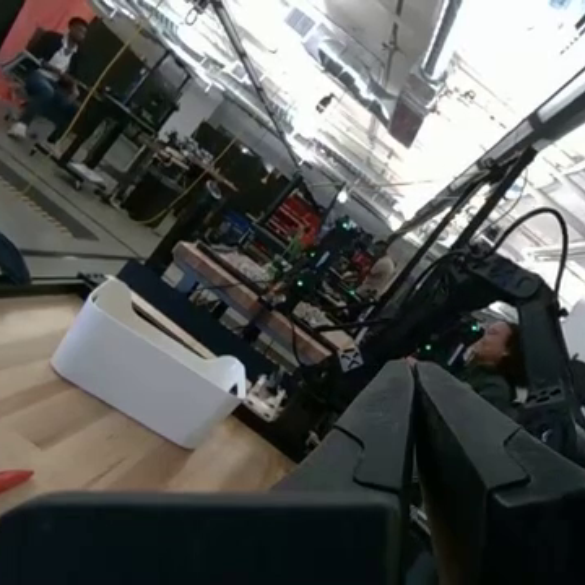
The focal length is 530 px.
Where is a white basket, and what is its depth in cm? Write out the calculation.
Pixel: (173, 389)
Edge pixels: (76, 318), (223, 418)
Size in the image = √((223 − 76)² + (418 − 318)²) = 178 px
Real size ≈ 17.8 cm
Distance = focal length × real size ÷ size in the image = 530 × 17.8 ÷ 178 = 53.0 cm
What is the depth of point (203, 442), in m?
0.619
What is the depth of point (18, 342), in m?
0.529
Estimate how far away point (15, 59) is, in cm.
433.7
